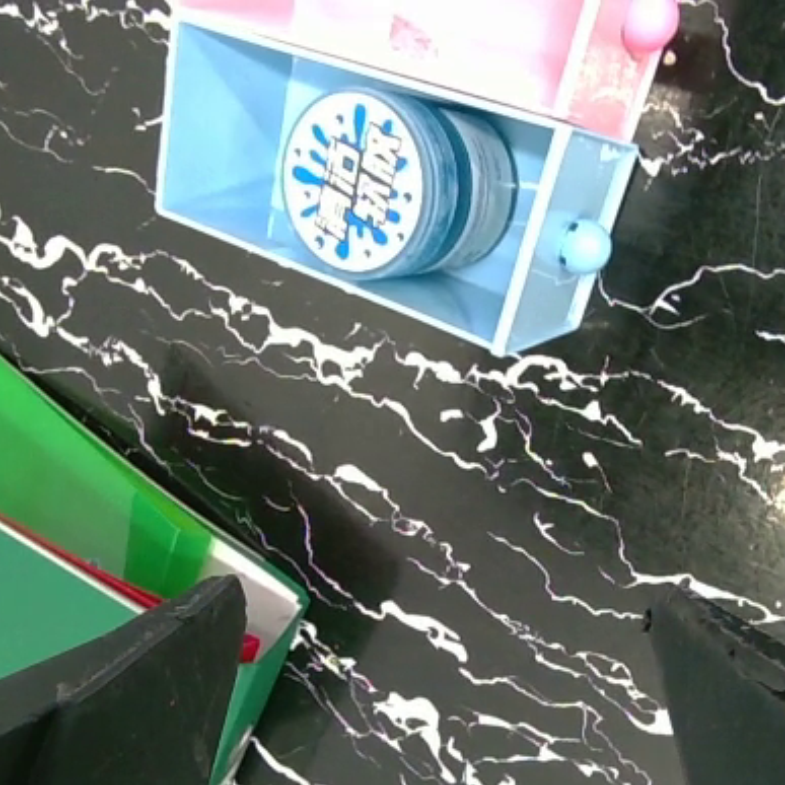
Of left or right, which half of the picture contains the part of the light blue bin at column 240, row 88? left
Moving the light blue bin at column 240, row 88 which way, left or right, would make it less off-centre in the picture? right
